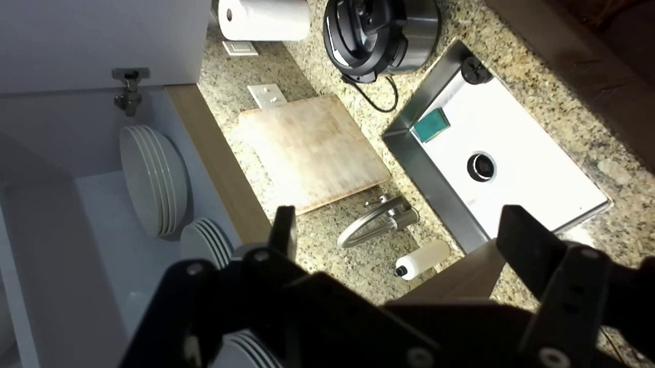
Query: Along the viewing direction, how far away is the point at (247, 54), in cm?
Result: 136.4 cm.
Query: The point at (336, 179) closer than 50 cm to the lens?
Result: No.
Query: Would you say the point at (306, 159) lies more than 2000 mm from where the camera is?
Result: No.
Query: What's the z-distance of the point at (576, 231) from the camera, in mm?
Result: 832 mm.
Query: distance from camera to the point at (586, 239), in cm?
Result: 82.2 cm.
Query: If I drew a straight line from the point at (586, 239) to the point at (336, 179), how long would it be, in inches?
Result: 25.1 in.
